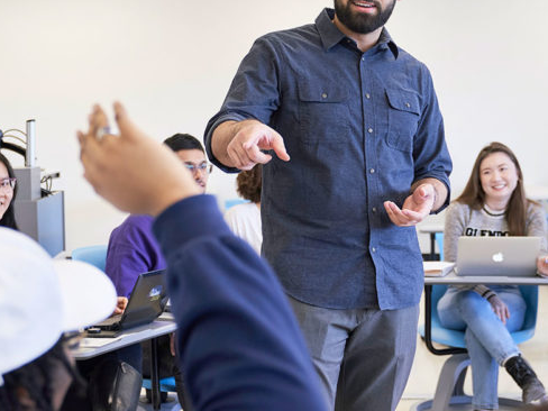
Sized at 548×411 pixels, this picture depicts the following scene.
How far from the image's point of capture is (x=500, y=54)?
28.3 feet

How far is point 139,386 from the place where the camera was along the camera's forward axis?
3.10 m

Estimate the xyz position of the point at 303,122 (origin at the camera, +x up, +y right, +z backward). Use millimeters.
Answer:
(200, 72, -2217)

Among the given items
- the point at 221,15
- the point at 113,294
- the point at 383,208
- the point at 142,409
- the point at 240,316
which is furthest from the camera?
the point at 221,15

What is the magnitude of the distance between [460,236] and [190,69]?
502cm

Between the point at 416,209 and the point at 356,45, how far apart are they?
44 centimetres

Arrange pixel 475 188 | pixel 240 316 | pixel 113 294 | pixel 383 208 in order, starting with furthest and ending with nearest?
1. pixel 475 188
2. pixel 383 208
3. pixel 113 294
4. pixel 240 316

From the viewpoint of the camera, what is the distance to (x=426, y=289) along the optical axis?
3.97 metres

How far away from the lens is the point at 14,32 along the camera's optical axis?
8600 mm

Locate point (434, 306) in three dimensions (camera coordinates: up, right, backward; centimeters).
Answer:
(-46, 74, -421)

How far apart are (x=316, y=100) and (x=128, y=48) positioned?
21.9ft

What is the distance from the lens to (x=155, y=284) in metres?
2.99

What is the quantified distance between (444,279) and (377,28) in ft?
5.72

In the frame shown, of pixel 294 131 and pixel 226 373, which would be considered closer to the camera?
pixel 226 373

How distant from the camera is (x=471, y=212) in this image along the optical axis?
4.36 metres

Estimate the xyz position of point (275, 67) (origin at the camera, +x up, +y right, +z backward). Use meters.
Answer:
(0.34, 0.00, -2.24)

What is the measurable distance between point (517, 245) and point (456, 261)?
260mm

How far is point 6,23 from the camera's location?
858 cm

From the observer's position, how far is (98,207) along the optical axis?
28.5 feet

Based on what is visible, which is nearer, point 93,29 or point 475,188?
point 475,188

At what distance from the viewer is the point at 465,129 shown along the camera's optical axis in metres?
8.68

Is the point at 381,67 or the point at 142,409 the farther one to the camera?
the point at 142,409

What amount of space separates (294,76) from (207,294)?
1.54 meters
